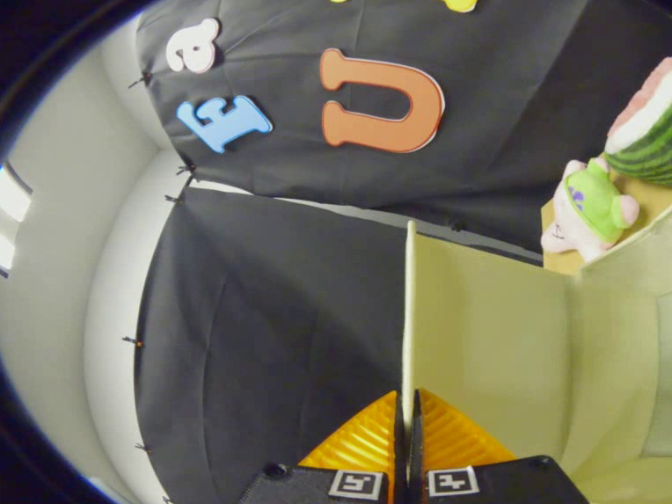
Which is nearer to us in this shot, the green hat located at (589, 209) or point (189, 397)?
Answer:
The green hat located at (589, 209)
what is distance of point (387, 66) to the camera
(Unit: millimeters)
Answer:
432 millimeters
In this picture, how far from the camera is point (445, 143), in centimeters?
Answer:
56.4 centimeters
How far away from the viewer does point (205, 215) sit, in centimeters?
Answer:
90.4 centimeters
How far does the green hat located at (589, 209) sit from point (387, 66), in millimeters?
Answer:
466 millimeters
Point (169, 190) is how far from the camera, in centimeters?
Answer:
98.2 centimeters
